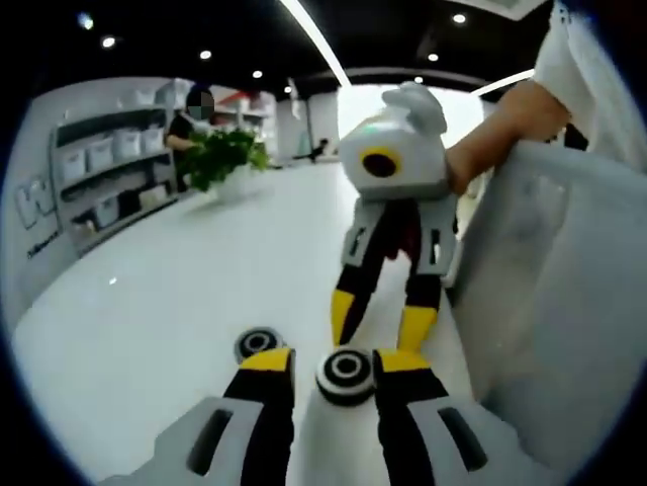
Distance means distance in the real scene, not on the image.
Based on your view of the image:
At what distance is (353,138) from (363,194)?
5.4 centimetres

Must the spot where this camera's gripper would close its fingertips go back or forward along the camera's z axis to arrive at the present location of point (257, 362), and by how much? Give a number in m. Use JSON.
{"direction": "back", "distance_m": 0.027}

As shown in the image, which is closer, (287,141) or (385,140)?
(385,140)

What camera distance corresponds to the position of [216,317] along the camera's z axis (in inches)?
7.96

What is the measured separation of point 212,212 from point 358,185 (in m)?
0.63

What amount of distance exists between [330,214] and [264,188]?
1.824 ft

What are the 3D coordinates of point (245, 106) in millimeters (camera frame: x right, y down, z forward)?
(-1409, -2384, 2832)

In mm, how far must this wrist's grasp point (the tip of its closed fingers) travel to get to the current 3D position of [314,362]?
50

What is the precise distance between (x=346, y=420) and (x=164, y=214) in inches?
41.97

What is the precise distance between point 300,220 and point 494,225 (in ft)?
1.22

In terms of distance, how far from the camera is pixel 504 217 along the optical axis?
169mm

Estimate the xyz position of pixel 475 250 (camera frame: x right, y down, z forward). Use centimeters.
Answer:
(16.7, 0.1, 20.6)

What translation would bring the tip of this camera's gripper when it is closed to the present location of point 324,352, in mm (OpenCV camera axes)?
(-8, 26, 46)

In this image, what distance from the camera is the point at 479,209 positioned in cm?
20.5

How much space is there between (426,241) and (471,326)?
117mm

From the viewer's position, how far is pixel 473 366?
0.446 ft

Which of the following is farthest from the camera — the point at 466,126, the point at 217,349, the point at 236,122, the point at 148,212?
the point at 466,126

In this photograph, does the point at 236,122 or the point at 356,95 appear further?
the point at 356,95

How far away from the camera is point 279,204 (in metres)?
0.62

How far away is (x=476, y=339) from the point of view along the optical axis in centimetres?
15.7

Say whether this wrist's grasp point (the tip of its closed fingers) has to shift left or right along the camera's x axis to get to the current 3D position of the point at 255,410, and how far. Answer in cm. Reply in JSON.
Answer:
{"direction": "left", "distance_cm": 2.9}

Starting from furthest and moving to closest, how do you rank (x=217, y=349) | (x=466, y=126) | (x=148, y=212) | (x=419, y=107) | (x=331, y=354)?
1. (x=466, y=126)
2. (x=148, y=212)
3. (x=217, y=349)
4. (x=331, y=354)
5. (x=419, y=107)

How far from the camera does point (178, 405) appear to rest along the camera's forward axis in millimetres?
104

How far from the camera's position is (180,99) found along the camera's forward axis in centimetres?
161.6

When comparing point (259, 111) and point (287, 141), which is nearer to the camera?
point (259, 111)

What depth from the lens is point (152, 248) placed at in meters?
0.41

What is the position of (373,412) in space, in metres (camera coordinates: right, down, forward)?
(0.029, 0.108, 0.110)
